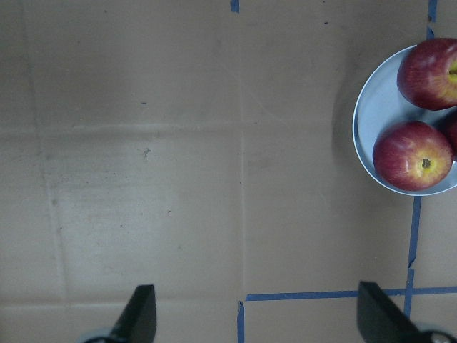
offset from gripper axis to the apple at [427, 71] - right: 7.5 inches; up: 5.6 inches
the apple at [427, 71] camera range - 13.5 inches
